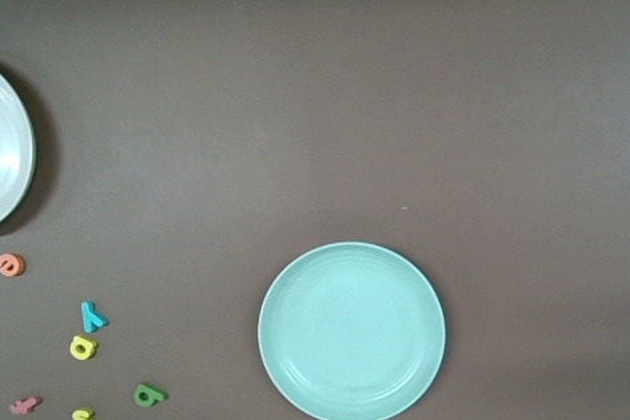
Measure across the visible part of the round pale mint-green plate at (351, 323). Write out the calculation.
True size ≈ 19.8 cm
Edge pixels: (259, 334), (445, 334)
Apparent size = 445 − 259 = 186 px
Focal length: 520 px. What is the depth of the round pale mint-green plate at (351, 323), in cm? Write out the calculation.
Depth = focal length × true size ÷ apparent size = 520 × 19.8 ÷ 186 = 55.4 cm
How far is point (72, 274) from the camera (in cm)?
58.0
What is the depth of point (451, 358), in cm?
57.1
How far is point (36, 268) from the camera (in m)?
0.581
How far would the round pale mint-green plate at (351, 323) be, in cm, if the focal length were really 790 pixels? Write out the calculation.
Depth = focal length × true size ÷ apparent size = 790 × 19.8 ÷ 186 = 84.1 cm
